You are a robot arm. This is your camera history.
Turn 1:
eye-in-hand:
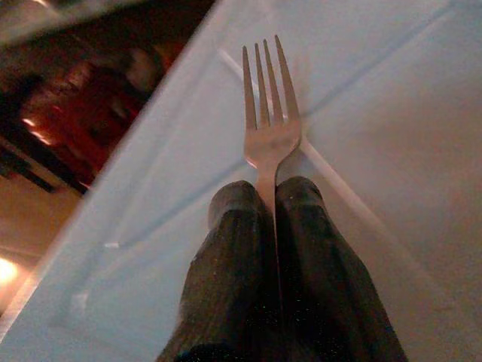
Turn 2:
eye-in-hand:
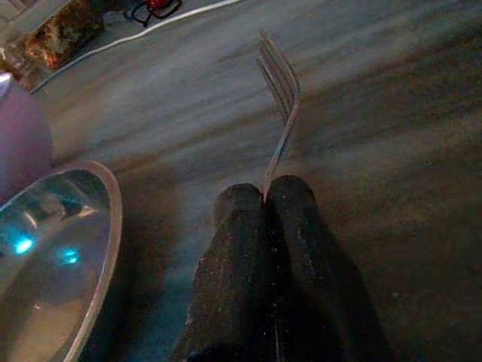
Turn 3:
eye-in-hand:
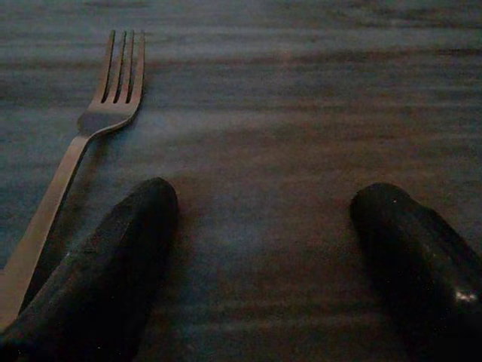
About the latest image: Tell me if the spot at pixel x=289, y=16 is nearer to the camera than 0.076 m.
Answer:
No.
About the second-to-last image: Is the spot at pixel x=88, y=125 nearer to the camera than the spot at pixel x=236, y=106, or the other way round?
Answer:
spot at pixel x=236, y=106
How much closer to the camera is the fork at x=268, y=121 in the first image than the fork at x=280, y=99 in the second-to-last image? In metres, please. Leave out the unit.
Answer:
0.029
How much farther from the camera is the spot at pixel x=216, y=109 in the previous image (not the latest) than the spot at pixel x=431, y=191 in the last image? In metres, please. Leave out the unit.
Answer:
0.068
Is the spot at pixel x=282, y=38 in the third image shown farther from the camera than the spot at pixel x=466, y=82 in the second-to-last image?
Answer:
Yes.
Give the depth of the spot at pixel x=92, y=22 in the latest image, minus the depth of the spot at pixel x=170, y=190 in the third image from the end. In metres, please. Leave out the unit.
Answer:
0.046
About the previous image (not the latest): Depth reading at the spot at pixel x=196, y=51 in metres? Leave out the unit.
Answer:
0.239
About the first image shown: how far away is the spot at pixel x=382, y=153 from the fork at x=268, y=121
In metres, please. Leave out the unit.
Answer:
0.045
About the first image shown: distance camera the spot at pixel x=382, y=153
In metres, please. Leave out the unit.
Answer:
0.111
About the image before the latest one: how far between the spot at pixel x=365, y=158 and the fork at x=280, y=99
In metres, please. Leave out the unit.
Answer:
0.060
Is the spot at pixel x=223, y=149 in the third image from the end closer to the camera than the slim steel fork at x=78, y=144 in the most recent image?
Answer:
No.
